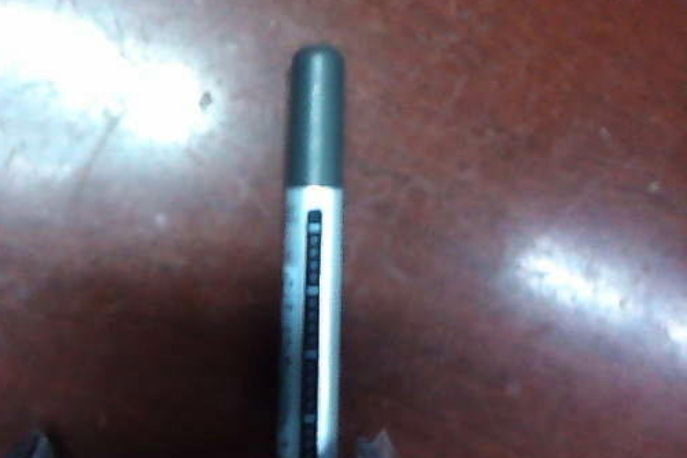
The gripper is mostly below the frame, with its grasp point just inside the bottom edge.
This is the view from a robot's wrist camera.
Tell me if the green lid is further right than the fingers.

Yes

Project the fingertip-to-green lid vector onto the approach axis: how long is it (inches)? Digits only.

1.5

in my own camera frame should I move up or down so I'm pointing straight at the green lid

up

